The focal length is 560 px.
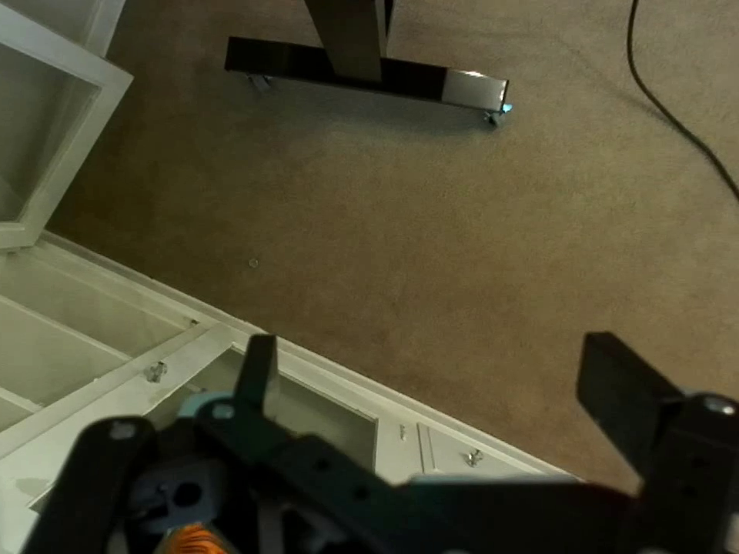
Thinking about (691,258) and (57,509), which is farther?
(691,258)

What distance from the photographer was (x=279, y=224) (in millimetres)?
1362

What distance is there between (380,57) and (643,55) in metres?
0.593

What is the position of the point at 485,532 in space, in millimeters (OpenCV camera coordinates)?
(17, 38, 85)

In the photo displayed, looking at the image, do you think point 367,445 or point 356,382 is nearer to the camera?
point 367,445

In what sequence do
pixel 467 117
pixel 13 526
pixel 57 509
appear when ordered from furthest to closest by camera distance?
pixel 467 117 > pixel 13 526 > pixel 57 509

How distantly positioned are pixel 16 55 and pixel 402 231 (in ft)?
2.829

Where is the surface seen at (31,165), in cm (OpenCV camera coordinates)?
(-75.3, -25.0, 120.4)

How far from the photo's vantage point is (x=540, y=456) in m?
1.389

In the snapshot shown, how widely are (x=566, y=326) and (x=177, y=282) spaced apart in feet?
3.111

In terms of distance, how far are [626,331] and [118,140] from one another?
51.09 inches

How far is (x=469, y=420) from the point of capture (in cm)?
139.4

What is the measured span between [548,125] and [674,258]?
0.405m

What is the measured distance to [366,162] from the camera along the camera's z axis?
1327 mm

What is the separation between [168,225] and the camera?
4.546ft

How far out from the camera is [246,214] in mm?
1365

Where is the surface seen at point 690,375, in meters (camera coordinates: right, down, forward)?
(0.724, 0.225, 1.342)

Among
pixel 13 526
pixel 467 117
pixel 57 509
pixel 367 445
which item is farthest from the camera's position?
pixel 467 117

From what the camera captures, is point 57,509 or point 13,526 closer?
point 57,509

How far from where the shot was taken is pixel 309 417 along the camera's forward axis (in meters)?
1.161

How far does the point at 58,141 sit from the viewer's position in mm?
1236

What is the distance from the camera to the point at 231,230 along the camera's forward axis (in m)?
1.374

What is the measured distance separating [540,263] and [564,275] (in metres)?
0.059
